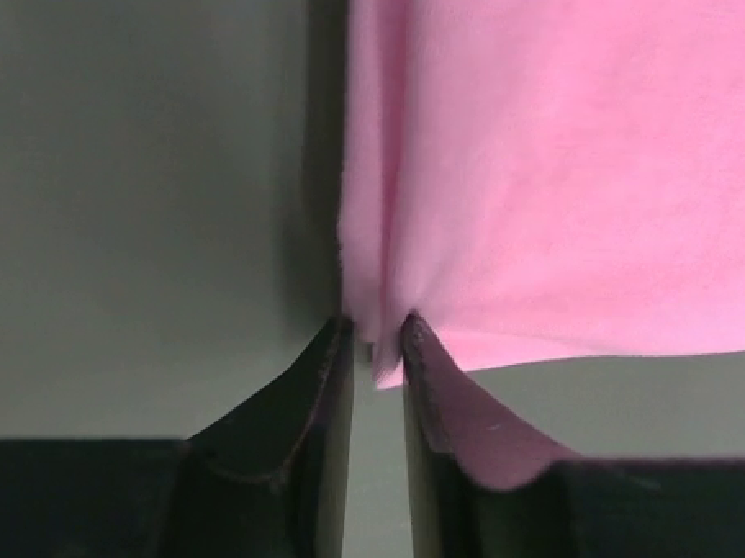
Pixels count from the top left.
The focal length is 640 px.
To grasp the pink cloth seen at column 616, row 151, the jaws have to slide right.
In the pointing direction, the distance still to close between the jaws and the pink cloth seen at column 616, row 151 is 1.7 cm.
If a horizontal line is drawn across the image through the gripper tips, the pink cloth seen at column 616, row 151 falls above it.
